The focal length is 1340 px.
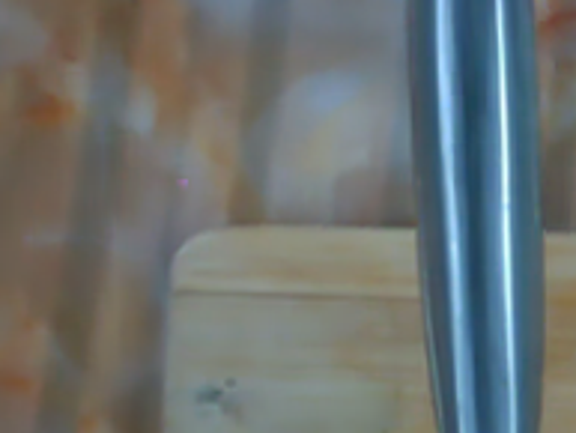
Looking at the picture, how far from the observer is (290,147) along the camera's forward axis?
0.36 meters

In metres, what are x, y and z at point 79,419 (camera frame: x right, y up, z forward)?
(-0.053, -0.052, 0.355)

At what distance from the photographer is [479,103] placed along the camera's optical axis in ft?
0.53

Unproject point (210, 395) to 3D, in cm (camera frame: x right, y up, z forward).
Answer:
(-1.9, -4.4, 33.3)

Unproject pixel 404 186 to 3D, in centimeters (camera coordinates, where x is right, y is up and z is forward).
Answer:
(3.0, 0.8, 35.2)

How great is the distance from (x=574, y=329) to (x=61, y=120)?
0.15m

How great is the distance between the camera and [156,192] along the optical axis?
364 millimetres

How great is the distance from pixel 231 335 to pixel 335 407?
0.03 m

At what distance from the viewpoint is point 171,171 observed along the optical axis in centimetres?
36.5

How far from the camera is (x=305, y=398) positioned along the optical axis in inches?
12.94

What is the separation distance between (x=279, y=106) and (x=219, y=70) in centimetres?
1.9

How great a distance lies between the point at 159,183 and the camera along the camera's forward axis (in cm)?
36.4

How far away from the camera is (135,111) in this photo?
1.212 ft

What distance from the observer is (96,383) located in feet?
1.17

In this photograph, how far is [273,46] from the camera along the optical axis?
367 millimetres
